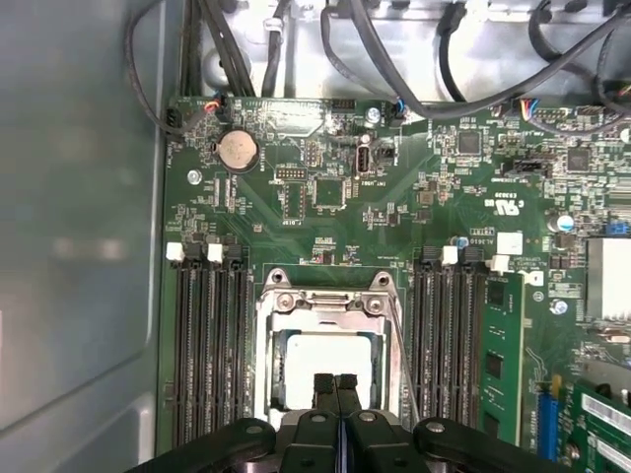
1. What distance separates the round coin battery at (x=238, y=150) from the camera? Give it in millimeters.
203mm
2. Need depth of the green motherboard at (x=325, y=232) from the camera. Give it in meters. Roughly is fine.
0.21m
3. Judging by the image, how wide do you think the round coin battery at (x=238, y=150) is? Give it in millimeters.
22mm
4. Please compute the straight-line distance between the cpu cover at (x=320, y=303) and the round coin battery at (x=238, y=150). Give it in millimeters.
90mm
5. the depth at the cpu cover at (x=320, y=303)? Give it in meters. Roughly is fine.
0.20m
